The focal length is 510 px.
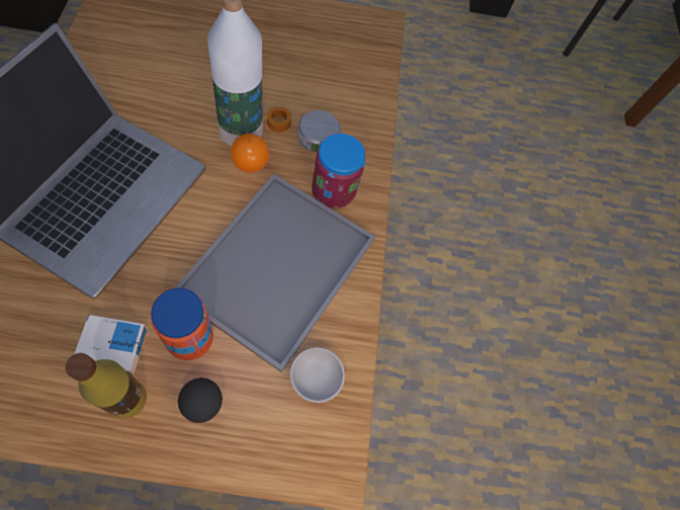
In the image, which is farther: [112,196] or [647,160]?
[647,160]

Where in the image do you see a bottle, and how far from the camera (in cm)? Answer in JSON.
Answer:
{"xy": [106, 386], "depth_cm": 63.2}

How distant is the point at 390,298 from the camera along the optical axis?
1.68 metres

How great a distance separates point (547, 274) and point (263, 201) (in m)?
1.20

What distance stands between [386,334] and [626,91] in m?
1.53

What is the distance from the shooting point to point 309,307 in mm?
886

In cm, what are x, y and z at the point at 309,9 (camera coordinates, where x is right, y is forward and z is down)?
(-7.4, 120.3, -57.9)

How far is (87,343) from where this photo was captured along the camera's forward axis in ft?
2.58

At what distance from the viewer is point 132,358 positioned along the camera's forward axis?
78.5 cm

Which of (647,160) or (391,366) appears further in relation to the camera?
(647,160)

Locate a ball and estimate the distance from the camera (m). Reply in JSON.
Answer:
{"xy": [199, 400], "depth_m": 0.736}

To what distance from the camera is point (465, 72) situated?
2.15m

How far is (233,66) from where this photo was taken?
0.82 metres

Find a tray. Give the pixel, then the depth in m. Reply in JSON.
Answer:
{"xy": [276, 270], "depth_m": 0.907}

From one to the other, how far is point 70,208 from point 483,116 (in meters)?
1.64

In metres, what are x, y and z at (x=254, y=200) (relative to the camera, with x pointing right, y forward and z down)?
(-0.161, 0.948, -0.101)

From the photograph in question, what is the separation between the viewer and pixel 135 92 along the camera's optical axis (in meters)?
1.04

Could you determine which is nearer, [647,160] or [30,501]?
[30,501]

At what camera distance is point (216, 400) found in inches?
29.55

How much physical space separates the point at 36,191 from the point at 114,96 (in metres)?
0.26
